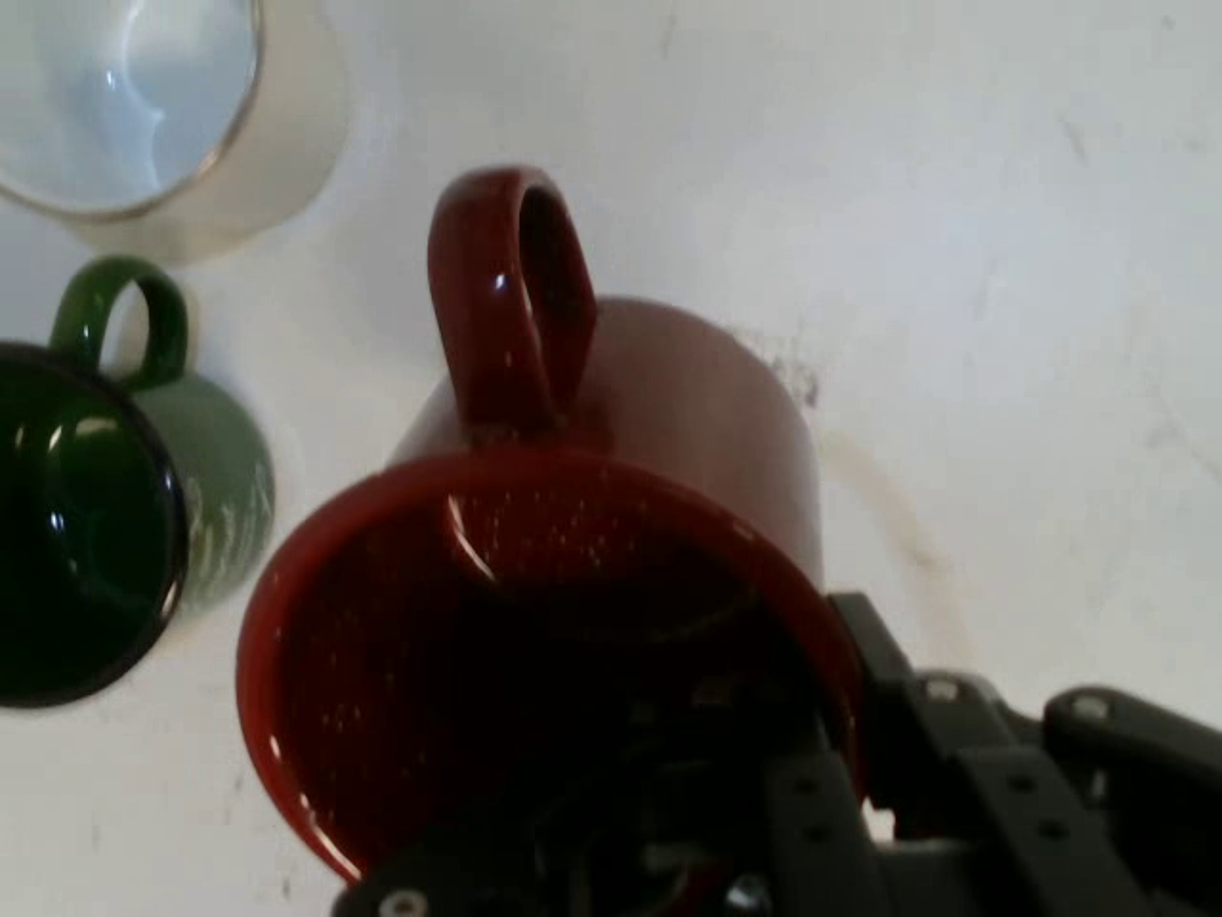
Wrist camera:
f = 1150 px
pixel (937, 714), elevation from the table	21cm
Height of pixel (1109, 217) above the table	0cm
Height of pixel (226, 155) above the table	7cm
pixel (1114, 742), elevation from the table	21cm
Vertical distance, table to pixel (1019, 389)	0cm
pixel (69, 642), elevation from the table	4cm
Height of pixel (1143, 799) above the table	21cm
